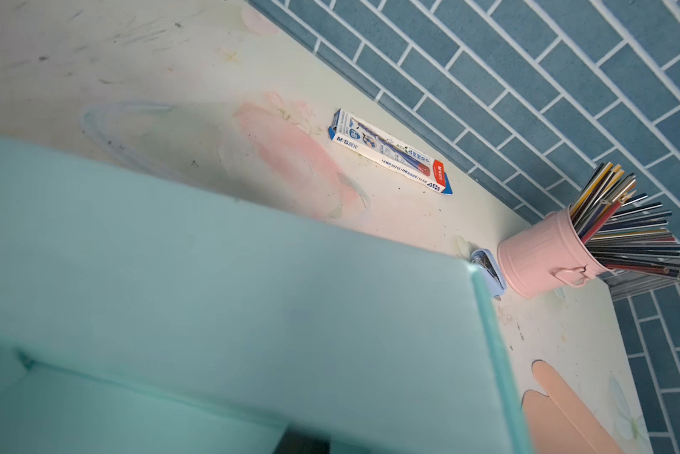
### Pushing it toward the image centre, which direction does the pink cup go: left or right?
Left

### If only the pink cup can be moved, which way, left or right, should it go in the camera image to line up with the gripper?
Left

